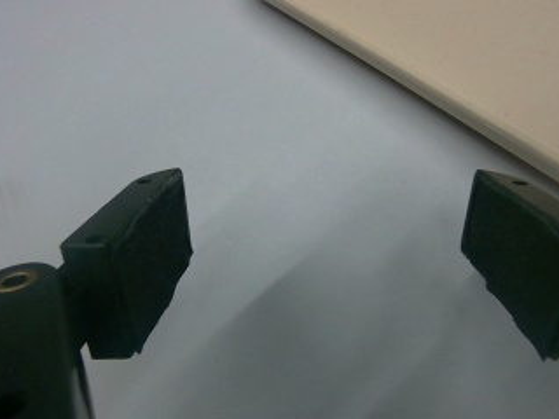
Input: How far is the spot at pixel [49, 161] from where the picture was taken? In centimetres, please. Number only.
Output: 17.9
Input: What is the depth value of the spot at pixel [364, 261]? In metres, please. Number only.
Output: 0.121
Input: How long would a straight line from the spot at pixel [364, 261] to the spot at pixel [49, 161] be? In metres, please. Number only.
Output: 0.149
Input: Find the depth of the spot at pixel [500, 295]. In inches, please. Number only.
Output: 3.4
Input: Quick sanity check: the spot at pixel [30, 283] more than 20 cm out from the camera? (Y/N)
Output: N
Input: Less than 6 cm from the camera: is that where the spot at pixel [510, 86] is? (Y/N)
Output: N
